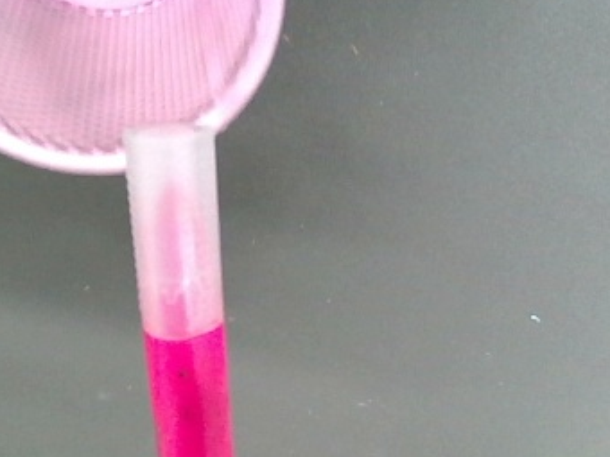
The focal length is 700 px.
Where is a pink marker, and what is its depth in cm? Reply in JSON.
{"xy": [173, 201], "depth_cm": 11.0}
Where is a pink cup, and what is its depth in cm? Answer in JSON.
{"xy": [58, 18], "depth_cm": 22.6}
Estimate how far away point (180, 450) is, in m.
0.13
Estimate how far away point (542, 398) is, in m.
0.45
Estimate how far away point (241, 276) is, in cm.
34.5
